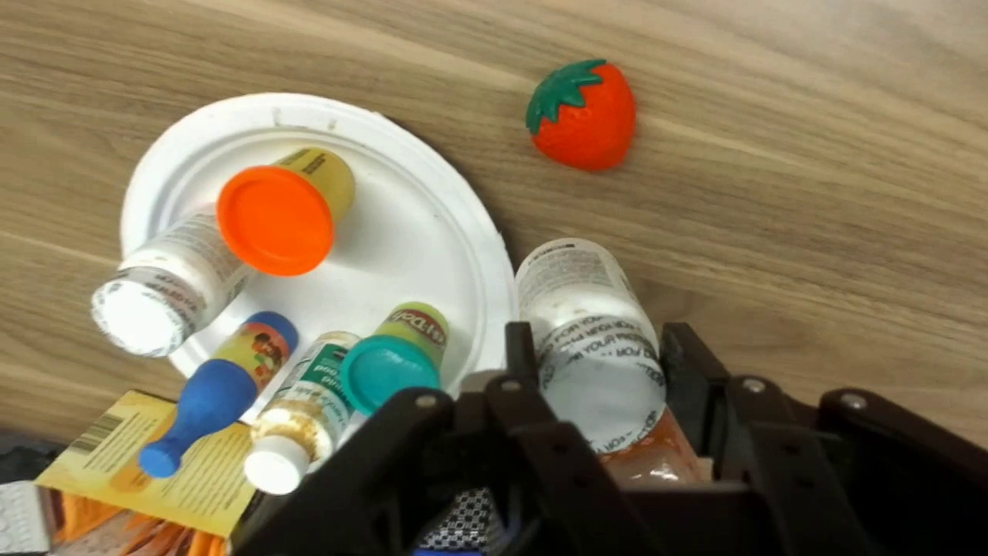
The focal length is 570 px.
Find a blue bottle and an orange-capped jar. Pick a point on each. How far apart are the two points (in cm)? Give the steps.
Blue bottle: pixel (221, 390), depth ≈ 27.9 cm
Orange-capped jar: pixel (276, 220), depth ≈ 24.9 cm
Gap in the image plane ≈ 8.9 cm
Depth gap = 27.9 - 24.9 = 3.0 cm
Total distance = sqrt(gap in the image plane^2 + depth gap^2) = sqrt(8.9^2 + 3.0^2) = 9.4 cm
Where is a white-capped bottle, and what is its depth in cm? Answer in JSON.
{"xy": [301, 417], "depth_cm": 27.2}
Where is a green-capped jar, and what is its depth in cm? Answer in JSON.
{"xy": [389, 371], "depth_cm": 28.0}
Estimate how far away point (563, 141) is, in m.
0.232
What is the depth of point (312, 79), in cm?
27.2
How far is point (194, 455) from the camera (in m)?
0.350
